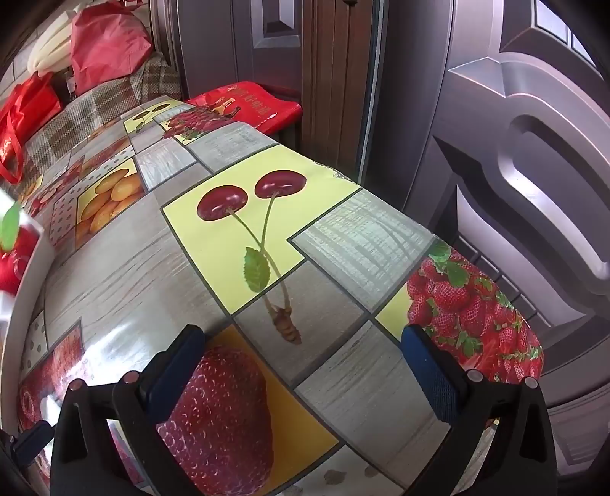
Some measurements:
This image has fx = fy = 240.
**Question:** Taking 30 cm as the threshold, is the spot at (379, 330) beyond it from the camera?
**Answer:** nope

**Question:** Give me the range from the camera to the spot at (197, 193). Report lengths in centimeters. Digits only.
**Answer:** 17.5

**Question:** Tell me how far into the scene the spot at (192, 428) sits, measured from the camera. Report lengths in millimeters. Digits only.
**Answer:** 81

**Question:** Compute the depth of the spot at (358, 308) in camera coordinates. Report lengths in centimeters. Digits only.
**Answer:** 11.6

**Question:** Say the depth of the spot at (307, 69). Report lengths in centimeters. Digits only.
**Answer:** 26.1

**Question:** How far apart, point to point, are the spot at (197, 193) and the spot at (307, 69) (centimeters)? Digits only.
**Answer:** 25.4

